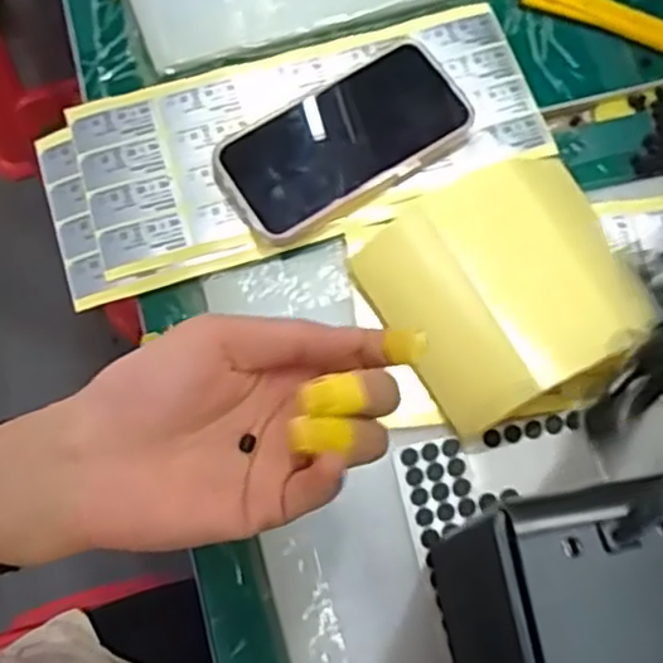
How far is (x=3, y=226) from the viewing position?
130.9 centimetres

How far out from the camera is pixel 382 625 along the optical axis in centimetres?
40.2

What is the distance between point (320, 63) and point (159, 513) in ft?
1.096

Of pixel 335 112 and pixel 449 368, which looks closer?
pixel 449 368

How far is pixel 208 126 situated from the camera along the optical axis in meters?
0.494

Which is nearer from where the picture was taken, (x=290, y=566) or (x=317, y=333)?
(x=317, y=333)

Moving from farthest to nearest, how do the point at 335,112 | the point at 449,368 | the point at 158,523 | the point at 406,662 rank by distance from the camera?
the point at 335,112
the point at 449,368
the point at 406,662
the point at 158,523

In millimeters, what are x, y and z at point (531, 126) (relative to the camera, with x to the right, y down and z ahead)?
(121, -124, 494)

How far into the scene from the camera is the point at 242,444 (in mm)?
290

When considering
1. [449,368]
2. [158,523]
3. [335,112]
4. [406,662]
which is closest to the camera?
[158,523]

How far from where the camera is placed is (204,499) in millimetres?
281

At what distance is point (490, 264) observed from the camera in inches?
17.23

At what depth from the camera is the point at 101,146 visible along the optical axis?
1.602 feet

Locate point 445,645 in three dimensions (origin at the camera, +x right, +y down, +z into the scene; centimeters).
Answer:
(5.7, 15.8, 39.8)

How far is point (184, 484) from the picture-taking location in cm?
27.7

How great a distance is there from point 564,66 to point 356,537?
32.0 cm

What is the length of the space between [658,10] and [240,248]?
1.020 feet

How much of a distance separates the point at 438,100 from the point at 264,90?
0.352 ft

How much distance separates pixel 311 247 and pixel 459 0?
19.4 centimetres

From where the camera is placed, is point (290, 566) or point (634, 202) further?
point (634, 202)

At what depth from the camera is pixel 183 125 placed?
1.621 ft

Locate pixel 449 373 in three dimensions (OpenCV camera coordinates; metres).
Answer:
(0.064, 0.023, 0.437)

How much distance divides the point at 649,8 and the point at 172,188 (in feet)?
1.064
